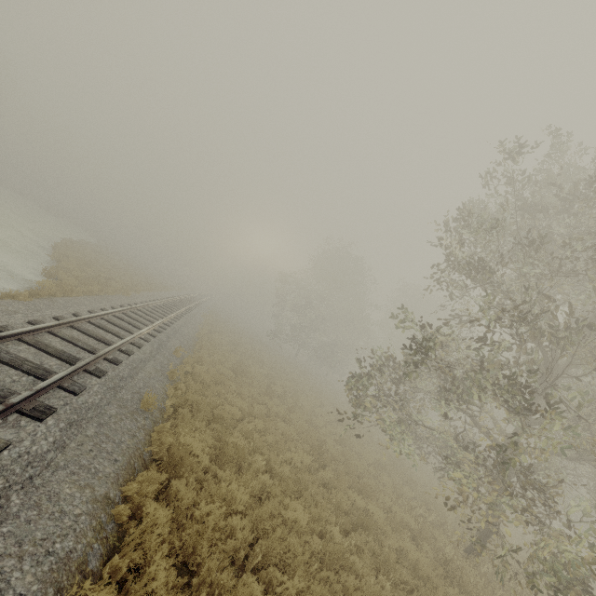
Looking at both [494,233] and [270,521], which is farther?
[494,233]

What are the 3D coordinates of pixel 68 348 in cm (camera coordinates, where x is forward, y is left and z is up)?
(789, 608, -134)

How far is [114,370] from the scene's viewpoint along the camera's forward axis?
8.17 m

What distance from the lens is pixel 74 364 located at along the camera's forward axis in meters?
7.18

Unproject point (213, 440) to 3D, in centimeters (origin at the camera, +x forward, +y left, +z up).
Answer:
(813, 230, -390)

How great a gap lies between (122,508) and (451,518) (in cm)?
1473

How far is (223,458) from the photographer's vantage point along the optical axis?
304 inches

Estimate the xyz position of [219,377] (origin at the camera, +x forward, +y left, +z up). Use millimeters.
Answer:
(13664, 3608, -3651)

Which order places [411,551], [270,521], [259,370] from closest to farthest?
[270,521]
[411,551]
[259,370]

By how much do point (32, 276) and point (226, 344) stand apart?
1284 centimetres

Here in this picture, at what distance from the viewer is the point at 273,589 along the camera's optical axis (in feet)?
16.8

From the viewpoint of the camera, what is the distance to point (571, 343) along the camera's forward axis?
23.1 ft

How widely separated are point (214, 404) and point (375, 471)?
8.27 m

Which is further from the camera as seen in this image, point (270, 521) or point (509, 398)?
point (509, 398)

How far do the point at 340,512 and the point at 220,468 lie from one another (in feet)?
12.3

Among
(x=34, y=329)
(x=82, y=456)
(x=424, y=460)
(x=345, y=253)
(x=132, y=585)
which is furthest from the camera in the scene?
(x=345, y=253)

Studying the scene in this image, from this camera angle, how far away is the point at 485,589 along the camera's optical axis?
26.9 ft

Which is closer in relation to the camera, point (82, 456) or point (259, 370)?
point (82, 456)

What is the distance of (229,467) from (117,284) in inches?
711

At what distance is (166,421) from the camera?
8.24 m
